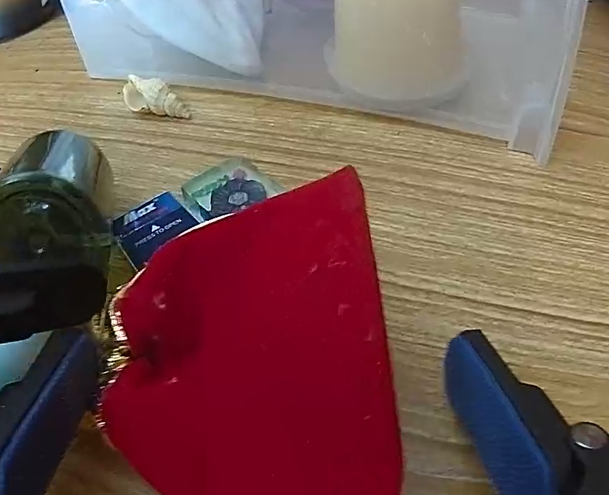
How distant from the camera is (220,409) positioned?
3.80 inches

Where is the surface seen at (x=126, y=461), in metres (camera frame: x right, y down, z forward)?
(-0.044, 0.056, 0.108)

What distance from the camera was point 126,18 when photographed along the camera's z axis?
0.209 meters

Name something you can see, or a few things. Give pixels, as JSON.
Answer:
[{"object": "red pouch", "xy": [270, 362]}]

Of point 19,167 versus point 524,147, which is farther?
point 524,147

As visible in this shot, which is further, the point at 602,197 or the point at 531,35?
the point at 602,197

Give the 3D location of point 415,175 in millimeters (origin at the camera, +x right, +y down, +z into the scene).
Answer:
(42, -27, 176)

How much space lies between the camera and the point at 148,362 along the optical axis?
0.108 meters

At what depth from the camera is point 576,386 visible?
0.373 ft

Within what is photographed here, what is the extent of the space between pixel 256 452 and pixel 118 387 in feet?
0.124

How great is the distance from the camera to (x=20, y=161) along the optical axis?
11.8 cm

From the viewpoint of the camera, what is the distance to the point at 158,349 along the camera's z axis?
0.108 metres

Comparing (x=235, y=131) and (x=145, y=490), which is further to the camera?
(x=235, y=131)

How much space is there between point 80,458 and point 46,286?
47 mm

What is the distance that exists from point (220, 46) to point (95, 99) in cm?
8.3

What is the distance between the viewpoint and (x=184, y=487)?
9.4 cm

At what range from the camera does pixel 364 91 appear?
7.58 inches

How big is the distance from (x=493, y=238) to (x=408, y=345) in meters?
0.051
